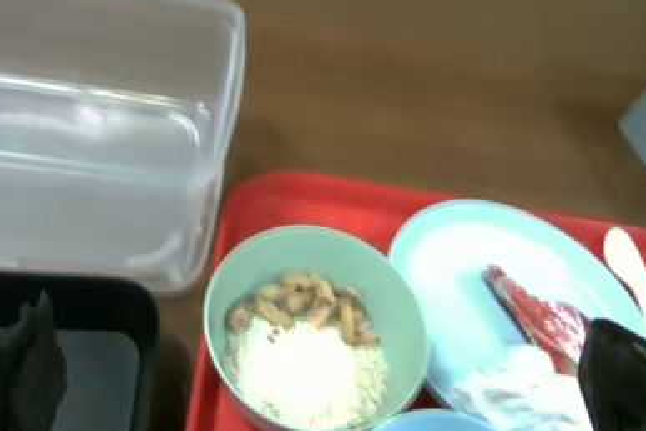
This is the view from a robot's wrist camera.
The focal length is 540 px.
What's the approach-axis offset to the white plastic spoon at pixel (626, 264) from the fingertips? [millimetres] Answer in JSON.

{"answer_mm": 267}

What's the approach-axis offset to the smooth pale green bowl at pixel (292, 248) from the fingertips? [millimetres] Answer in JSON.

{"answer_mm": 198}

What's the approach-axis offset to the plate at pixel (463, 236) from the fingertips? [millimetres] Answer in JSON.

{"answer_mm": 267}

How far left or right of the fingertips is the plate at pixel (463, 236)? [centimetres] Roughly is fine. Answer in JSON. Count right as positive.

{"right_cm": 11}

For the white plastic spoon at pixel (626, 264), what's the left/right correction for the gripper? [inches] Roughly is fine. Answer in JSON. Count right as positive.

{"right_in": 9}

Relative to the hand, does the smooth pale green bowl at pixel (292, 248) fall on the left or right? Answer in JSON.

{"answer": "left"}

